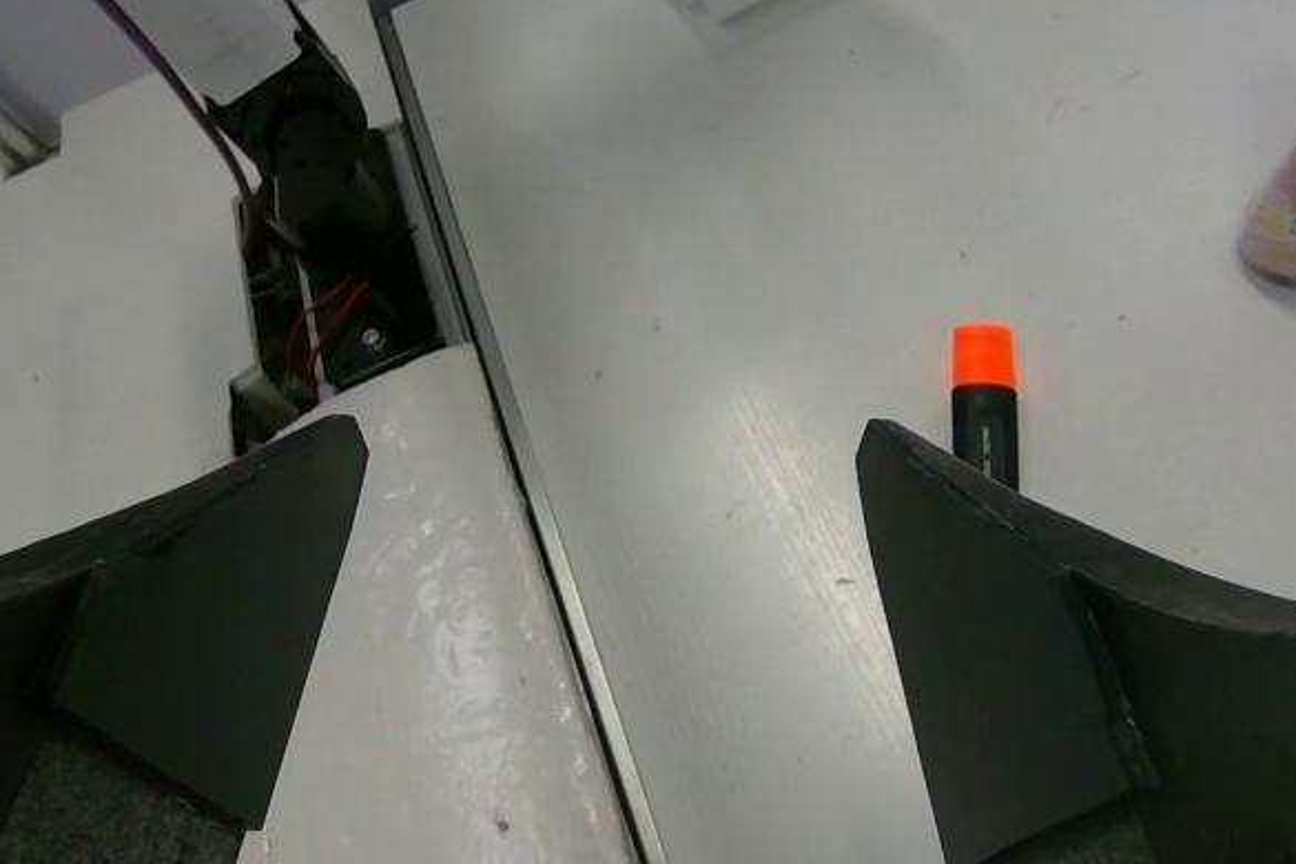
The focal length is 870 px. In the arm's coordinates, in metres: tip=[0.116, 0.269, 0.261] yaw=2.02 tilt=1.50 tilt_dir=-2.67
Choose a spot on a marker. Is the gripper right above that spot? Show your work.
Marker: pixel (986, 402)
Where the gripper would land: (780, 727)
Offset right in the picture ≈ 0.102 m
Offset up in the picture ≈ 0.123 m
Picture right, in the arm's axes = (cos(yaw), sin(yaw)) = (cos(2.02), sin(2.02)) = (-0.434, 0.901)
Picture up, in the arm's axes = (-sin(yaw), cos(yaw)) = (-0.901, -0.434)
Move = offset right × picture right + offset up × picture up = 0.102 × (-0.434, 0.901) + 0.123 × (-0.901, -0.434) = (-0.155, 0.039) m
Goal = tip + move = (0.116, 0.269) + (-0.155, 0.039) = (-0.039, 0.308) m
Distance to move = √((-0.155)² + 0.039²) = 0.160 m
Lined up (within 0.02 m)? 0.160 ≥ 0.02, so no
